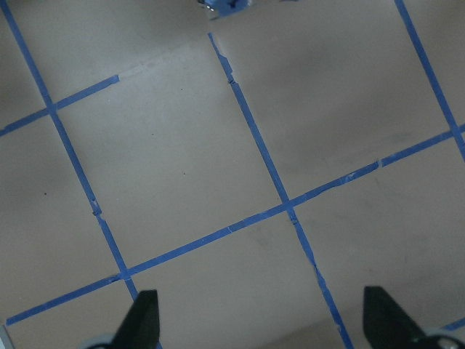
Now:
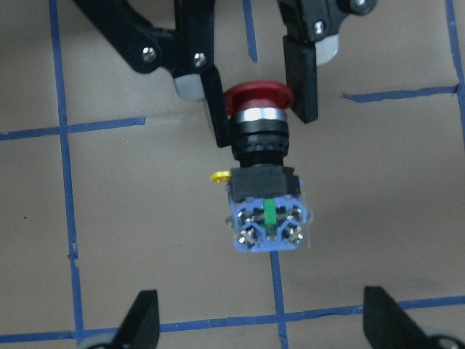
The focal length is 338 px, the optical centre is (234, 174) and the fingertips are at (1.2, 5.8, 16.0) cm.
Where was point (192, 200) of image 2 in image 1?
[181, 132]
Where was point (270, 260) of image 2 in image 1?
[264, 161]
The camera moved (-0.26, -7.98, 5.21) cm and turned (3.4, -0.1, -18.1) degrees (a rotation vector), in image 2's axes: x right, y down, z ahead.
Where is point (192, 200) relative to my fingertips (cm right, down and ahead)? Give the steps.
In image 1: (181, 132)
Lens distortion: small
With the camera's turn undone = (181, 132) rotated by (-3.4, 0.1, 18.1) degrees = (194, 138)
Disparity in y = 138 - 200 = -62 px
Pixels from centre = 138 - 174 = -36 px
Depth = (focal length × move down - pixels from centre × move ahead) / disparity = (338 × (-7.98) - (-36) × 5.21) / (-62) = (-2697.24 - (-187.56)) / (-62) = -2509.68 / (-62) = 40.5 cm
Right of the camera = (x - centre x) × depth / focal length = (192 - 234) × 40.5 / 338 = -5.0 cm
Down from the camera = (y - centre y) × depth / focal length = (200 - 174) × 40.5 / 338 = 3.1 cm
Offset = (right, down, depth) - fingertips = (-5.0, 3.1, 40.5) - (1.2, 5.8, 16.0) = (-6.2, -2.7, 24.5) cm
Would closing now pinch that exact spot? no
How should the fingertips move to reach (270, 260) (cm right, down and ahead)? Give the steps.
In image 1: (264, 161)
Lens distortion: small
With the camera's turn undone = (264, 161) rotated by (-3.4, 0.1, 18.1) degrees = (264, 191)
Disparity in y = 191 - 260 = -69 px
Pixels from centre = 191 - 174 = 17 px
Depth = (focal length × move down - pixels from centre × move ahead) / disparity = (338 × (-7.98) - 17 × 5.21) / (-69) = (-2697.24 - 88.57) / (-69) = -2785.81 / (-69) = 40.4 cm
Right of the camera = (x - centre x) × depth / focal length = (270 - 234) × 40.4 / 338 = 4.3 cm
Down from the camera = (y - centre y) × depth / focal length = (260 - 174) × 40.4 / 338 = 10.3 cm
Offset = (right, down, depth) - fingertips = (4.3, 10.3, 40.4) - (1.2, 5.8, 16.0) = (3.1, 4.5, 24.4) cm
Would closing now pinch that exact spot? no
